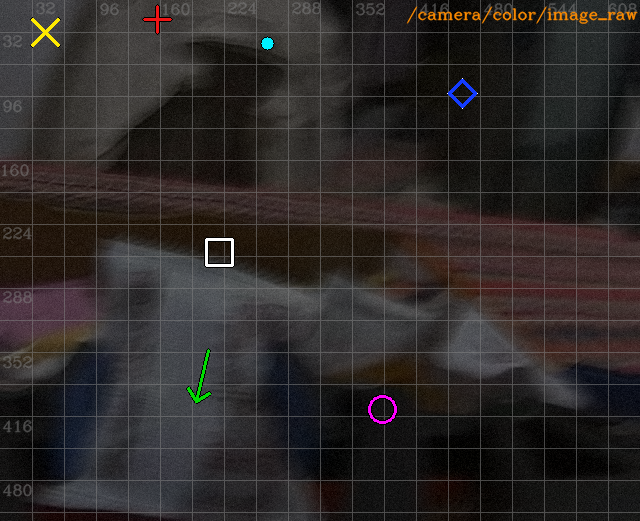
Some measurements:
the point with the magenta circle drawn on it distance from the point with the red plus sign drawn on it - 1.173m.
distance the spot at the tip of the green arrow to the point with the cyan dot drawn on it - 1.161m.
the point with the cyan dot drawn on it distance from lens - 1.209m.
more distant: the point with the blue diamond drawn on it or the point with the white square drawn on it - The point with the blue diamond drawn on it.
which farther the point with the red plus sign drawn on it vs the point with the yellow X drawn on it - The point with the yellow X drawn on it.
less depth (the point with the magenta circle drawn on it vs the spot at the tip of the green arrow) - The point with the magenta circle drawn on it.
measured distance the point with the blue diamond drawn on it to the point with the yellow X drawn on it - 2.973m.
